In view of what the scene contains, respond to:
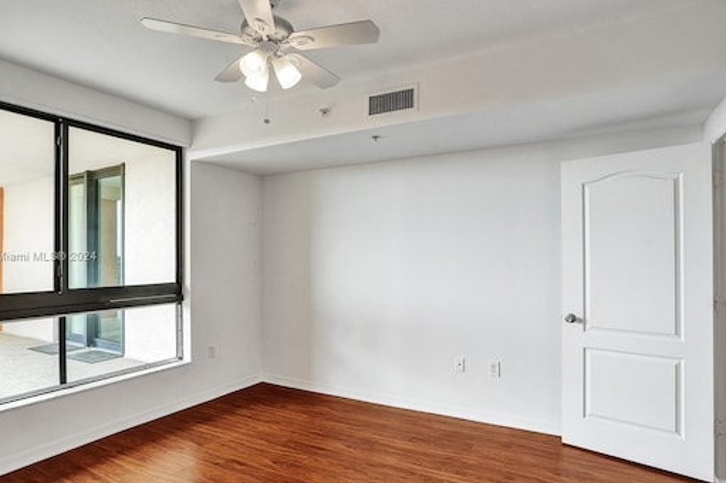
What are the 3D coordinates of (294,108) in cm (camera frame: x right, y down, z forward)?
(-54, -106, 348)

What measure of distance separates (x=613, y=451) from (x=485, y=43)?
281cm

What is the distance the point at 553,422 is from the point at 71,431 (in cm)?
363

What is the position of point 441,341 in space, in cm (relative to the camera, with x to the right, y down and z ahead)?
(70, 90, 379)

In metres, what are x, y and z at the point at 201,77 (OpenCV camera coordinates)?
(-1.16, -1.18, 3.15)

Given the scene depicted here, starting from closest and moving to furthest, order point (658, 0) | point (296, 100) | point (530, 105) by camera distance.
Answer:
point (658, 0), point (530, 105), point (296, 100)

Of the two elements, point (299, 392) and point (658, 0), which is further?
point (299, 392)

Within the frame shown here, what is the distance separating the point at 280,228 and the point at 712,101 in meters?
3.76

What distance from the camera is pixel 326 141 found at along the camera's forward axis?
344 cm

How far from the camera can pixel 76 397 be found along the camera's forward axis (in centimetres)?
318

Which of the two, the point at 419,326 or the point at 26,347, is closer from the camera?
the point at 26,347

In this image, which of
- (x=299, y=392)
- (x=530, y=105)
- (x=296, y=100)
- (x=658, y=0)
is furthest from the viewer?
(x=299, y=392)

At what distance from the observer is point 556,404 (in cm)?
329

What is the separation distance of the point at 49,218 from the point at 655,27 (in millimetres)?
4084

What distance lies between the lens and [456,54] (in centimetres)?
279

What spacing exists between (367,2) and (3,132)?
2.64m

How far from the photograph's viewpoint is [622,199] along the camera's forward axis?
2.90 metres

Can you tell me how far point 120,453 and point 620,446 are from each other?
3.48 metres

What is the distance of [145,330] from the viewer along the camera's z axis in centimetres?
391

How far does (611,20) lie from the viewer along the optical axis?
7.80 ft

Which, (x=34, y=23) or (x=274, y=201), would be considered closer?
(x=34, y=23)

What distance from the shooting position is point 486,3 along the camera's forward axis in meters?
2.24

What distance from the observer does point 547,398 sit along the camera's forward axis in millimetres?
3328
